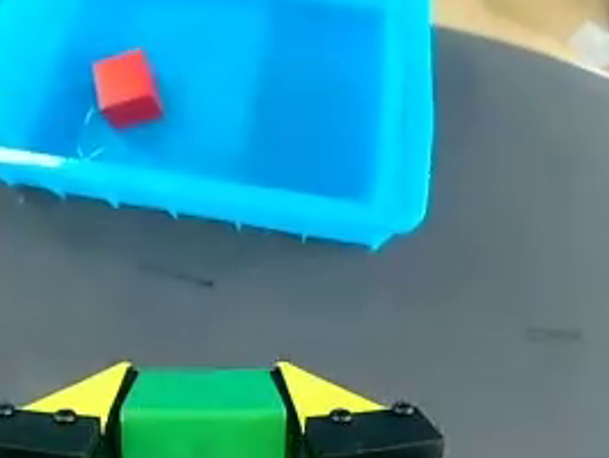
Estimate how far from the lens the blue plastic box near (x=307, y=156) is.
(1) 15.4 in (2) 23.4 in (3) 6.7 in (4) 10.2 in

4

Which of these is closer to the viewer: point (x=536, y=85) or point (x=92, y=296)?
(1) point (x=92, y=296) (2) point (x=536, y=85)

1

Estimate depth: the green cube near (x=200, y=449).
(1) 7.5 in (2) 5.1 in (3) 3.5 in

3

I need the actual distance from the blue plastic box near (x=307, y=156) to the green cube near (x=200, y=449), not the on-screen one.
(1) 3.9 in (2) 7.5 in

2

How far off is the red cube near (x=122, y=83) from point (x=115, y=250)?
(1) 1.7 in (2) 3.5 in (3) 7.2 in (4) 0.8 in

2

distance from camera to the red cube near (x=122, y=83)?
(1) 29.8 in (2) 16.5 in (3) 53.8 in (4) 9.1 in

4

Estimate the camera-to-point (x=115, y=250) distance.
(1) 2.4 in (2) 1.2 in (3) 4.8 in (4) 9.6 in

4

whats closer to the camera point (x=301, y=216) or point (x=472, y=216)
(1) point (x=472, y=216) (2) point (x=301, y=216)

2

